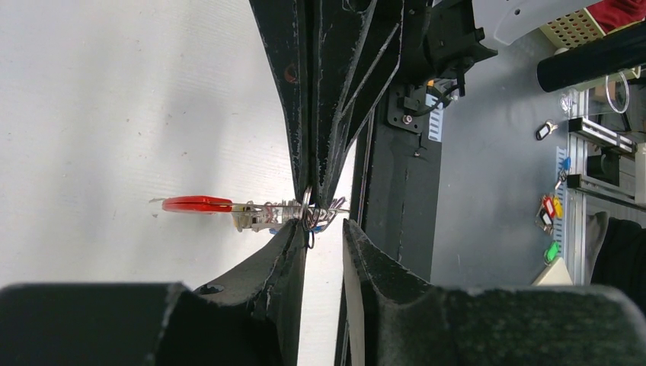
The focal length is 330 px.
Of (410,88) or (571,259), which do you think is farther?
(571,259)

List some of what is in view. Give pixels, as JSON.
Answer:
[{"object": "keyring", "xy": [197, 203]}]

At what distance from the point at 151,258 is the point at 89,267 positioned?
0.053m

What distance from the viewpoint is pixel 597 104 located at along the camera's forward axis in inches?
30.46

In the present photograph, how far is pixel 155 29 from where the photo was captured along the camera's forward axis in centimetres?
35.3

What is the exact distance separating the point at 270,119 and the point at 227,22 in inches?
4.85

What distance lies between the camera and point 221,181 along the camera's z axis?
1.232 ft

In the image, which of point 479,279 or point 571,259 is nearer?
point 479,279

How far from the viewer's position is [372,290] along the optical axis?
0.070 meters

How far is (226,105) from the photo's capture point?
38.3cm

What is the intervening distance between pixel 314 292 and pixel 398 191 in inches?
7.47

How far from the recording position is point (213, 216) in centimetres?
36.9

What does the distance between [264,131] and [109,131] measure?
161mm

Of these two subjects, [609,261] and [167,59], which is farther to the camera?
[609,261]

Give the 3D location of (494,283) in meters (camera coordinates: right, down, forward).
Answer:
(0.296, 0.172, 0.580)

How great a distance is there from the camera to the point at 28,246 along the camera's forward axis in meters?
0.294

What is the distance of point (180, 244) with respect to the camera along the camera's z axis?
1.155 feet

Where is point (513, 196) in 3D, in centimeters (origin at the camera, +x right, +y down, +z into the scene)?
(35.3, 2.0, 62.1)
